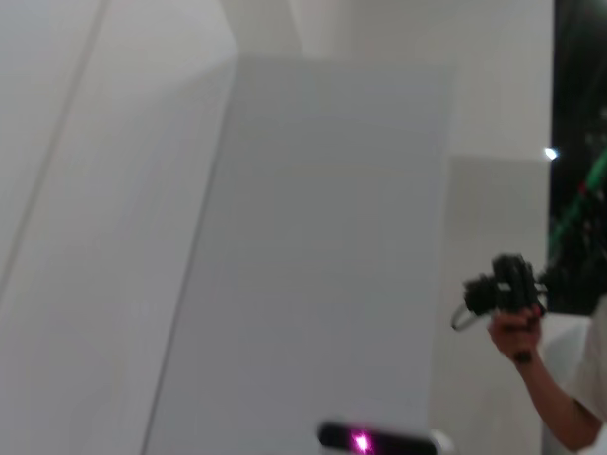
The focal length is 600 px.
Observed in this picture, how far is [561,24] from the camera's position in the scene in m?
4.41

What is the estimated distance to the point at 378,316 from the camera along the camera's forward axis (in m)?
0.88

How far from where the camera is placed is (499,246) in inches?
80.70

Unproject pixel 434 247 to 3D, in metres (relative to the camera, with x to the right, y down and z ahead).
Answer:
(0.198, 0.031, 0.913)

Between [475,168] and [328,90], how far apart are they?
4.149 ft

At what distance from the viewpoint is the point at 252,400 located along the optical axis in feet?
2.82

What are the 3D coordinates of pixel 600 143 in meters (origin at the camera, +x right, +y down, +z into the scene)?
(2.580, -0.734, 5.308)

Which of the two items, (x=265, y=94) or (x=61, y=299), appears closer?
(x=61, y=299)

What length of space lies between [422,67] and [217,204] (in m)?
0.42

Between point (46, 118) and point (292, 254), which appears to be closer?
point (46, 118)

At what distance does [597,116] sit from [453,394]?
4014mm

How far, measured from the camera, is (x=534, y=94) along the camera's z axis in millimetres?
2250

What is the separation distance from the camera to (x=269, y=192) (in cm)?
97.5

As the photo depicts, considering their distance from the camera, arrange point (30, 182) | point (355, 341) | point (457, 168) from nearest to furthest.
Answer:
point (30, 182), point (355, 341), point (457, 168)

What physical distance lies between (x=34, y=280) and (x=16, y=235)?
0.06 m

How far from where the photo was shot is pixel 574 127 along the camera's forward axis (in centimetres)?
530.1

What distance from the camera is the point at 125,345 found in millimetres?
771

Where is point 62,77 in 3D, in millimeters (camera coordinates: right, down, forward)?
(-240, -150, 600)

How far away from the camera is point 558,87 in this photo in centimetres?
498.5

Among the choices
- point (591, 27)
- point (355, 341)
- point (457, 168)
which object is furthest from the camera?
point (591, 27)

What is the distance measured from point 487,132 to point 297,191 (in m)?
1.45

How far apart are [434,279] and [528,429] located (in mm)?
1151

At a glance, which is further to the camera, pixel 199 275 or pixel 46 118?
pixel 199 275
